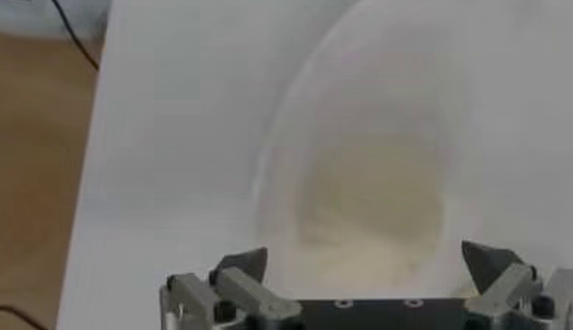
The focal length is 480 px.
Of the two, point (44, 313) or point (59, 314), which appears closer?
point (59, 314)

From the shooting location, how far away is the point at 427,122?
0.859ft

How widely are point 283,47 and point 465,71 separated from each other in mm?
101

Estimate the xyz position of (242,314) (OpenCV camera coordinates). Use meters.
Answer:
(-0.013, 0.048, 0.159)

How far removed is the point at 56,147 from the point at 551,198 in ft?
3.26

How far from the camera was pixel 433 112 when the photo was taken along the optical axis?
0.26 meters

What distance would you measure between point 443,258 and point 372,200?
56 mm

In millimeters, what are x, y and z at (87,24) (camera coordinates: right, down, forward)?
(-312, -223, 795)

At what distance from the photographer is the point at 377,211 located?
0.27m

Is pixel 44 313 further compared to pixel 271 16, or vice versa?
pixel 44 313

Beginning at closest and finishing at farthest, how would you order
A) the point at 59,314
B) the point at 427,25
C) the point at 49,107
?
the point at 427,25 → the point at 59,314 → the point at 49,107

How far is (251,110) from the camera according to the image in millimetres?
269

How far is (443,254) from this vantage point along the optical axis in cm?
27.4

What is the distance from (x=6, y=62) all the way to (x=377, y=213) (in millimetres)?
993

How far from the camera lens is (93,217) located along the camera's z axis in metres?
0.28

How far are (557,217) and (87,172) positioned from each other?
269 millimetres

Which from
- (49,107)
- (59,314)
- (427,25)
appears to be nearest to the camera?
(427,25)

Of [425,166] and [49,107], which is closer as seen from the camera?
[425,166]

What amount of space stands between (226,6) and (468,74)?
0.14 metres

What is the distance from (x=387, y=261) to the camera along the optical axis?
27.2 centimetres

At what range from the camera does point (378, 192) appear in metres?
0.27

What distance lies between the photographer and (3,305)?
1095 millimetres

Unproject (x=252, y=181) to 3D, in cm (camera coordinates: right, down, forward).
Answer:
(-1.8, 0.9, 27.3)
